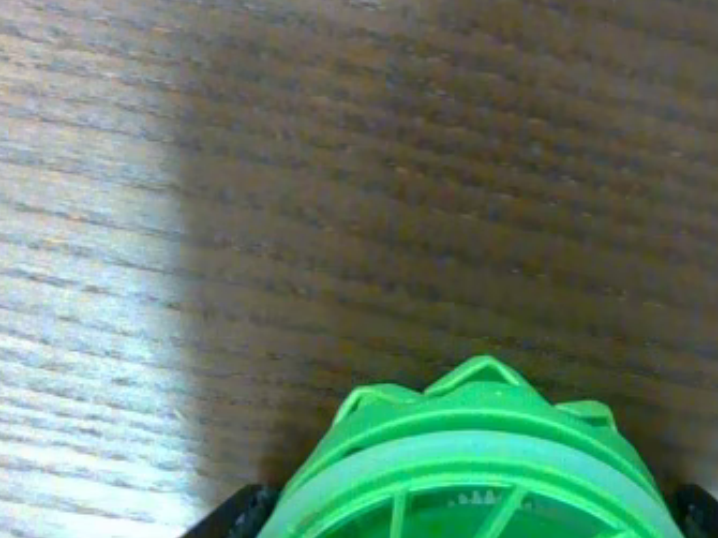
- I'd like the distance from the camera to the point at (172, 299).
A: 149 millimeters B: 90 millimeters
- B
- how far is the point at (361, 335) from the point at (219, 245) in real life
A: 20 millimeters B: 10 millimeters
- A
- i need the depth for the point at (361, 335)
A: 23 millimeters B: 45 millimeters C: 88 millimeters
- C
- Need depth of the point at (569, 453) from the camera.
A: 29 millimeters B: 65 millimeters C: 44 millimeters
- B
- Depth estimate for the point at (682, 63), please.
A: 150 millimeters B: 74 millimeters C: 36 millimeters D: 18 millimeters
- B
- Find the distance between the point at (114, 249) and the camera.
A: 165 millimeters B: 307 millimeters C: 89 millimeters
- C
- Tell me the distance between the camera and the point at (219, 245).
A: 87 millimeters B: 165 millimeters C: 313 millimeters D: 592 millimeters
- A
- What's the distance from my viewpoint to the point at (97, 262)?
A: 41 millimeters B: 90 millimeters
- B
